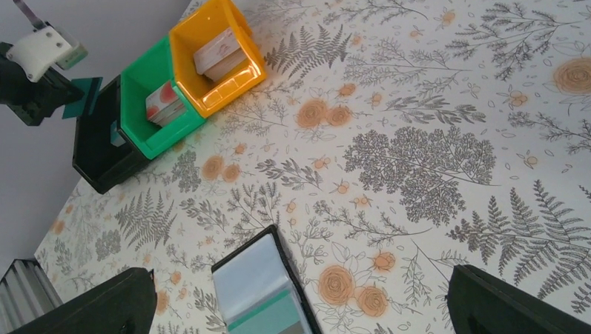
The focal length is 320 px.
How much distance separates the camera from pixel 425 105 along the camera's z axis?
354 mm

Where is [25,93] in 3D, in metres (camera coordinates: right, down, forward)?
(-0.353, -0.096, 0.416)

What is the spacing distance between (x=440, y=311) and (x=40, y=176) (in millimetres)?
756

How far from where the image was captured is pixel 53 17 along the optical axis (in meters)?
0.593

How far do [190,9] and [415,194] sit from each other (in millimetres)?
658

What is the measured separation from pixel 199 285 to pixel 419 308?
0.269 meters

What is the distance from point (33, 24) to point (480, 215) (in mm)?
576

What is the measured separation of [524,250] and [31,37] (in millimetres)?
603

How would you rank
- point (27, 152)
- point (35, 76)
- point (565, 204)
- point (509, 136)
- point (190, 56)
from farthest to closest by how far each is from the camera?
point (27, 152)
point (190, 56)
point (35, 76)
point (509, 136)
point (565, 204)

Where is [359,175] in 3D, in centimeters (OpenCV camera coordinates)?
(7.2, 0.9, 36.1)

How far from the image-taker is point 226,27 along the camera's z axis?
54.8 cm

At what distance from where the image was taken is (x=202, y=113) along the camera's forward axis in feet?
1.599

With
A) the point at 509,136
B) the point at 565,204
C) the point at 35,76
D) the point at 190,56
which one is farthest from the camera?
the point at 190,56

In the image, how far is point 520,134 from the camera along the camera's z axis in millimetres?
296

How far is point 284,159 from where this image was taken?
422 mm

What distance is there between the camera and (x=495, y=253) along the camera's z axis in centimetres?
27.0

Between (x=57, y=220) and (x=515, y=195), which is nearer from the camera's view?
(x=515, y=195)

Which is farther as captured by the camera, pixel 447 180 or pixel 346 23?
pixel 346 23

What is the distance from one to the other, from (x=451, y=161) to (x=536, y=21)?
0.575 ft

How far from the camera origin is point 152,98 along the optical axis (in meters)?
0.567

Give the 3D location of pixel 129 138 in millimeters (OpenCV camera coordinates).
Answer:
(-266, -45, 510)

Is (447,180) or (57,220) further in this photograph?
(57,220)

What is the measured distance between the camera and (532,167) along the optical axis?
281mm
